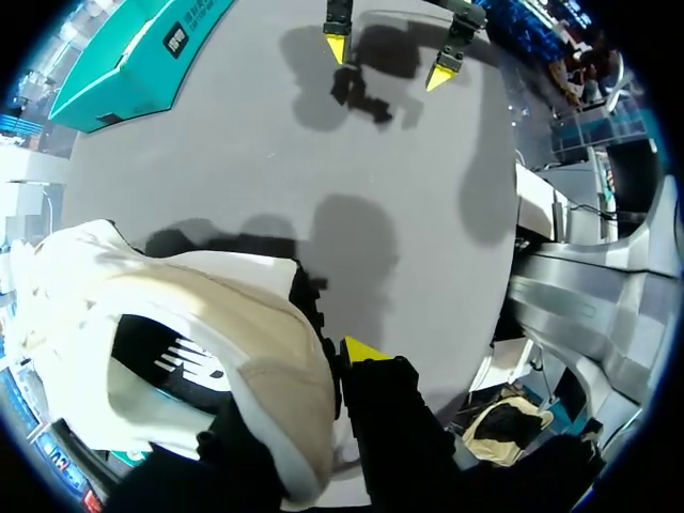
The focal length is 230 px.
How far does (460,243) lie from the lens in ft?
0.993

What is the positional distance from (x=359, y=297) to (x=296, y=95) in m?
0.296

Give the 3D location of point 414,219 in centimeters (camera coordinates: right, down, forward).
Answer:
(10.9, -4.9, 29.2)

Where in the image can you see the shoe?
[215, 322]

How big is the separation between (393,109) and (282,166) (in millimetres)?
181

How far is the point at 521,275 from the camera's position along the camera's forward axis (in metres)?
0.528

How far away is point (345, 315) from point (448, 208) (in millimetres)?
212

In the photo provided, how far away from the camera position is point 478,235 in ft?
0.999

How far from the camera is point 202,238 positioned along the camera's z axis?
0.268 m

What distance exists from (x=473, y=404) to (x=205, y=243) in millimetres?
1731

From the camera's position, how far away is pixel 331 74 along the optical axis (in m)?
0.255

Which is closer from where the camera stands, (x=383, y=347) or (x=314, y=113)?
(x=314, y=113)

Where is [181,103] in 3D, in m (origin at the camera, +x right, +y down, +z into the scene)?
(-0.243, -0.243, 0.235)

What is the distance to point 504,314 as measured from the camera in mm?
611

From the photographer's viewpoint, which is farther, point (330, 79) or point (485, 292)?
point (485, 292)

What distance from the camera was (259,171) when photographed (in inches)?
10.46

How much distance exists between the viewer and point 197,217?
264 millimetres

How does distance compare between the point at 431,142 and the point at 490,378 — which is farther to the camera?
the point at 490,378
